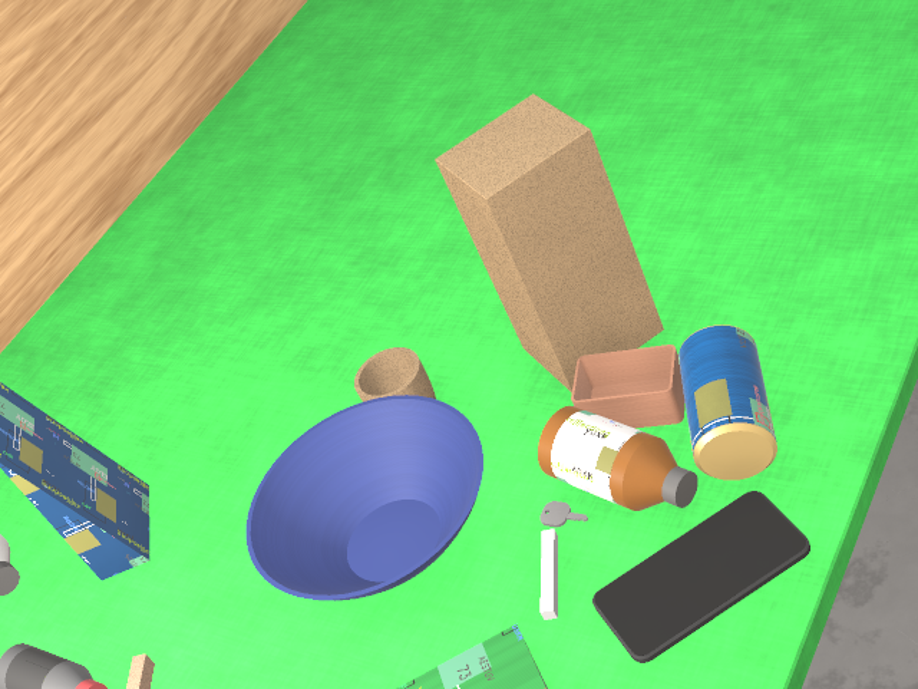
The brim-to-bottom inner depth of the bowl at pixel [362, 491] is 68mm.
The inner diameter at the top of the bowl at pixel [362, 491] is 208mm.
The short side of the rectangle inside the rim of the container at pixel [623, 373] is 51mm.
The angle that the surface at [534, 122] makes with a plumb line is 90°.
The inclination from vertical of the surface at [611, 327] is 0°.
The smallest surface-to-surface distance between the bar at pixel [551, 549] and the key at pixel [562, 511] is 10mm.
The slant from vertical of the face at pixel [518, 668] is 74°.
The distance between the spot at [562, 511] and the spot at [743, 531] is 159mm.
